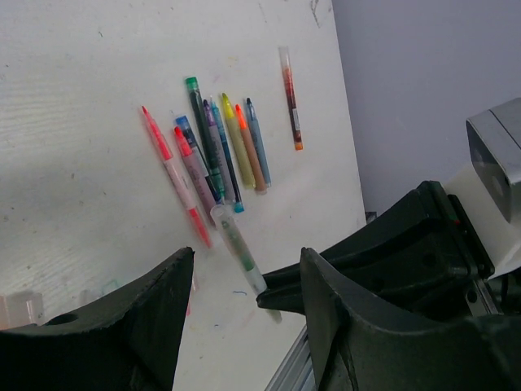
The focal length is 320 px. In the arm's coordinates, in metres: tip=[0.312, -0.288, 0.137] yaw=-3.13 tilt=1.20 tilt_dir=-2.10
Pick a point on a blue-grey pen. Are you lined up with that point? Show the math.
Blue-grey pen: at (252, 117)
Going straight down, the gripper lands at: (105, 240)
Offset right in the picture ≈ 0.160 m
Offset up in the picture ≈ 0.132 m
Picture right, in the arm's axes = (cos(yaw), sin(yaw)) = (cos(-3.13), sin(-3.13)) = (-1.000, -0.012)
Picture up, in the arm's axes = (-sin(yaw), cos(yaw)) = (0.012, -1.000)
Move = offset right × picture right + offset up × picture up = 0.160 × (-1.000, -0.012) + 0.132 × (0.012, -1.000) = (-0.158, -0.134) m
Target = tip + move = (0.312, -0.288) + (-0.158, -0.134) = (0.154, -0.422) m
Length of the move = √((-0.158)² + (-0.134)²) = 0.207 m
Lined up (within 0.02 m)? 0.207 ≥ 0.02, so no
